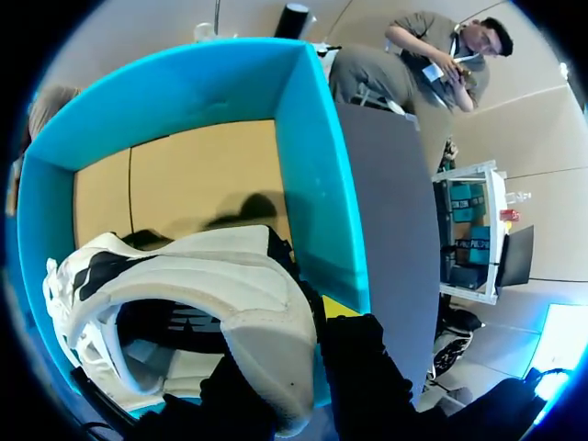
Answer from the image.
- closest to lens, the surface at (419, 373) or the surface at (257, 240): the surface at (257, 240)
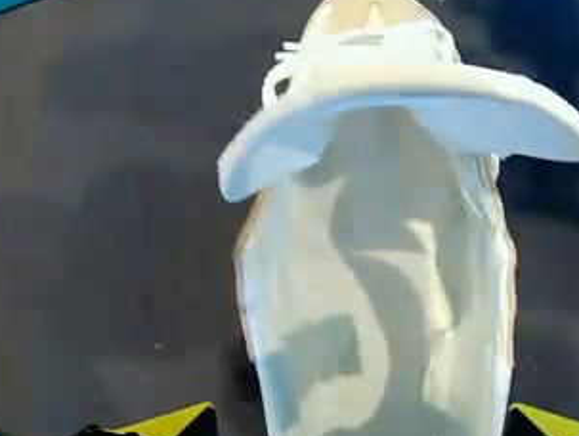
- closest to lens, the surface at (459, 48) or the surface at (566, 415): the surface at (566, 415)
